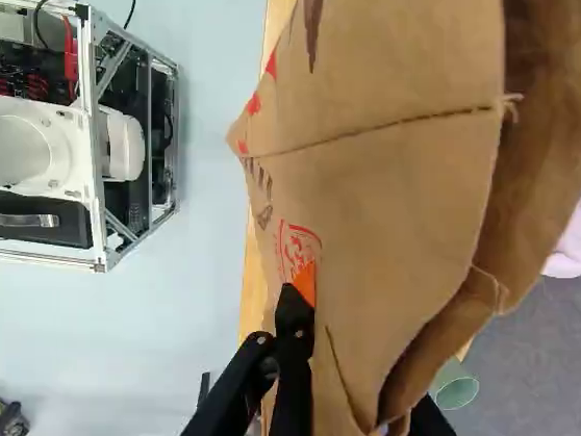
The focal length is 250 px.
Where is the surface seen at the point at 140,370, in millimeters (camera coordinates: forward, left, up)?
(1496, 882, -903)

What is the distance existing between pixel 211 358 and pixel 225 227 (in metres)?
0.851

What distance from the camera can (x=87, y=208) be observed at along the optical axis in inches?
24.09

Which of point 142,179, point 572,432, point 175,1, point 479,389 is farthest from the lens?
point 175,1

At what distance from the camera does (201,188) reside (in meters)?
1.162

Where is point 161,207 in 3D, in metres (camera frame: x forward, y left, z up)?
(1.127, 0.544, 0.041)

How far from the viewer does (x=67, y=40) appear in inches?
22.97

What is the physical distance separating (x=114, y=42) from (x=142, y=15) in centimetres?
51.3

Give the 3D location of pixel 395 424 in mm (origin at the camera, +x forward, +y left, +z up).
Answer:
(78, -36, -71)

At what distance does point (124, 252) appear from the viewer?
73.9cm

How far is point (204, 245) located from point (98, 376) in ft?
3.571

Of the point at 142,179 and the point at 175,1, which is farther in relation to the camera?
the point at 175,1

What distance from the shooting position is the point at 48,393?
1.520 metres

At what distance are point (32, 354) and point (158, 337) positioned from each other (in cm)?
68.2

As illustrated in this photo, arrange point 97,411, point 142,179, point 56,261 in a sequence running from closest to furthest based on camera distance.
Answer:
1. point 56,261
2. point 142,179
3. point 97,411

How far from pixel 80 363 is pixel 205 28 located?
1.814m

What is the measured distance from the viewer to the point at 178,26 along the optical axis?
3.229 feet

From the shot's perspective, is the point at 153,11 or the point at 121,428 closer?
the point at 153,11

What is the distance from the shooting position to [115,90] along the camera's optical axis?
70.7cm

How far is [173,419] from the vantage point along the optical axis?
64.63 inches

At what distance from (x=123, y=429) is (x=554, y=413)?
2284 millimetres

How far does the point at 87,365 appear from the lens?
1465 mm

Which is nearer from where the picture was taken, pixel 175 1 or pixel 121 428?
pixel 175 1
